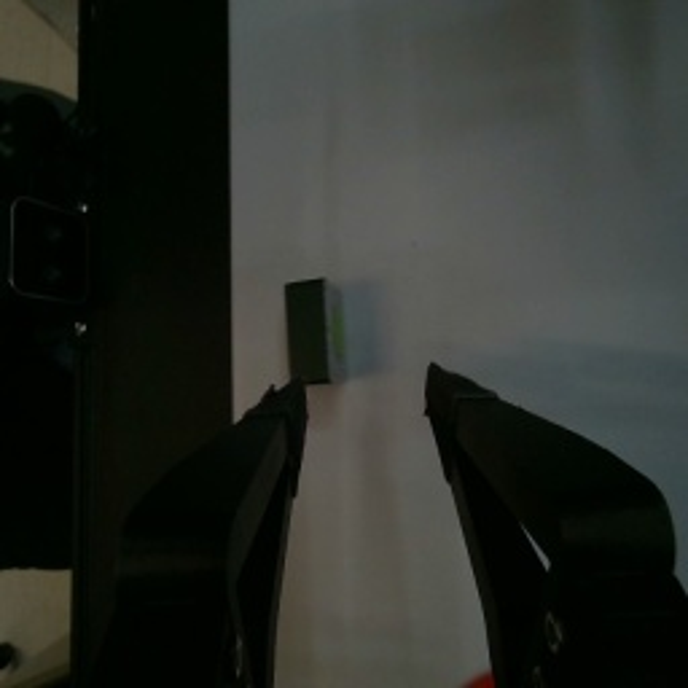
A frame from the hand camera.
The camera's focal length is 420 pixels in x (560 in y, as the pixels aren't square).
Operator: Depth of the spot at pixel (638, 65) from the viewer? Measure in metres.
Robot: 0.195 m
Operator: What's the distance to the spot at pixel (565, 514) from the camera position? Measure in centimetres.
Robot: 7.1 cm
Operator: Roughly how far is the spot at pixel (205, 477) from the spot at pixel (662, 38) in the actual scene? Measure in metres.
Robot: 0.242 m
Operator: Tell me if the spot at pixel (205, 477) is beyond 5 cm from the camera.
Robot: yes
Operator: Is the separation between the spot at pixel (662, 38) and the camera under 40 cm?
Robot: yes
